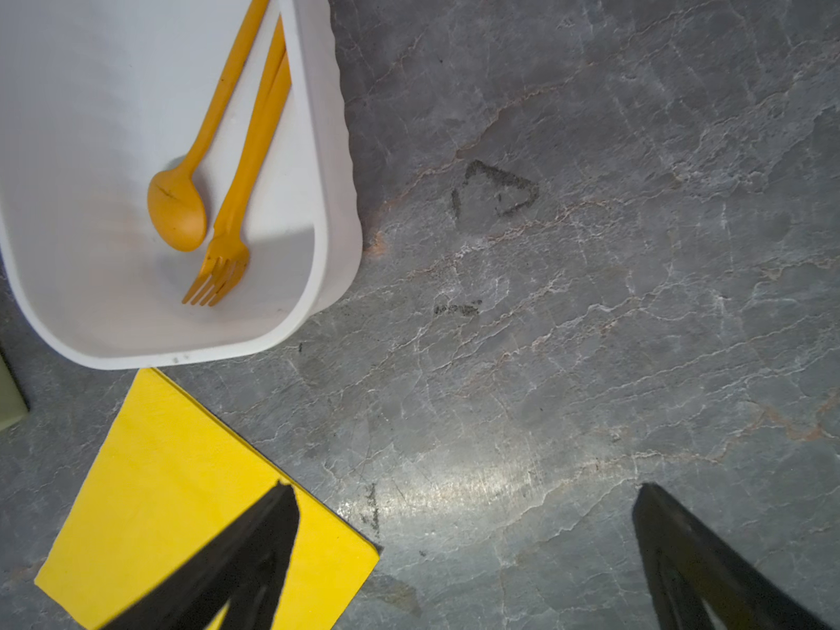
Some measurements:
the fork alignment move from the gripper's centerline (mm; positive means left and up): (138, 15)
the spoon alignment move from the gripper's centerline (mm; positive means left and up): (165, 41)
the white tub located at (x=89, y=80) alignment move from the gripper's centerline (mm; use signs: + is left and up): (199, 102)
